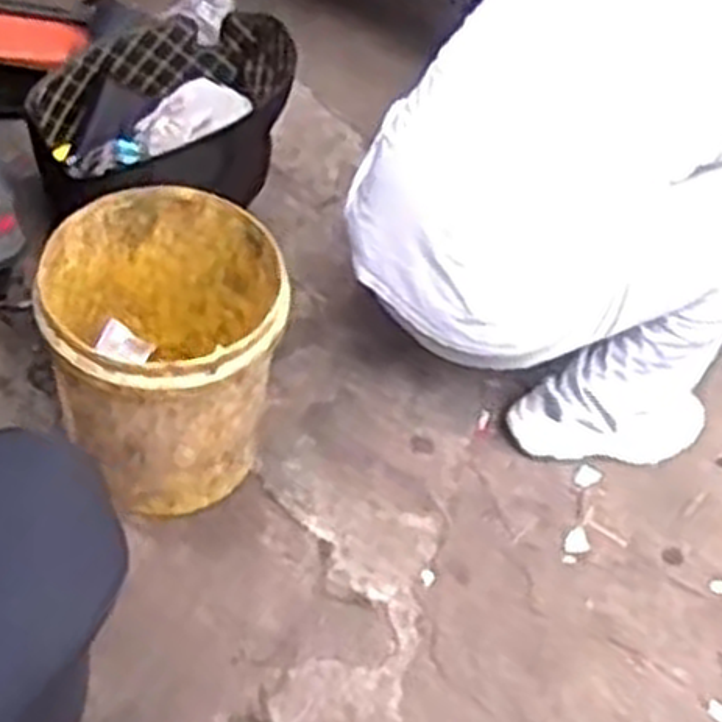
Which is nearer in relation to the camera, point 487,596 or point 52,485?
point 52,485

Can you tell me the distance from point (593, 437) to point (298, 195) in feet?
2.19

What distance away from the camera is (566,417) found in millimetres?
1743

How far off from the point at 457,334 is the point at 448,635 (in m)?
0.39

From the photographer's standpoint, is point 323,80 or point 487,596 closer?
point 487,596

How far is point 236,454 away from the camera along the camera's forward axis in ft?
5.10

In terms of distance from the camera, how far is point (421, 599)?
158.4cm

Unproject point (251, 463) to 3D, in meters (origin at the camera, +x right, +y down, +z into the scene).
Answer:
(-0.159, 0.148, 1.682)

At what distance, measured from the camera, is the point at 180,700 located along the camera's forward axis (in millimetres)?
1458

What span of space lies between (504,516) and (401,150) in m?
0.53

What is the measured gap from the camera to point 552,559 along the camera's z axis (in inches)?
65.42

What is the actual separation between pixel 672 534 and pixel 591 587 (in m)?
0.16

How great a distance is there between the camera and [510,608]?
159.8 centimetres

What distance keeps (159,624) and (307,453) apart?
1.081 ft

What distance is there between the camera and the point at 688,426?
1773mm

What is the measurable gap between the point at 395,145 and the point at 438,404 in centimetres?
40.5

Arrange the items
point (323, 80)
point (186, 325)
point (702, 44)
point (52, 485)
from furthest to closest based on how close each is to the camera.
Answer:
point (323, 80), point (186, 325), point (702, 44), point (52, 485)

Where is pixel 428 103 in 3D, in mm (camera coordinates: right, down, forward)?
(84, -341, 1587)

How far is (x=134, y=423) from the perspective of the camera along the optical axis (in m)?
1.44

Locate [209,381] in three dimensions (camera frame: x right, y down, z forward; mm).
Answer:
(-181, 24, 1385)

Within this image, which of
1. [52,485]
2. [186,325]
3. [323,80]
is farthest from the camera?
[323,80]

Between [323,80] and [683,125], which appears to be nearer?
[683,125]

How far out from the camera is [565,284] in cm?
155.3
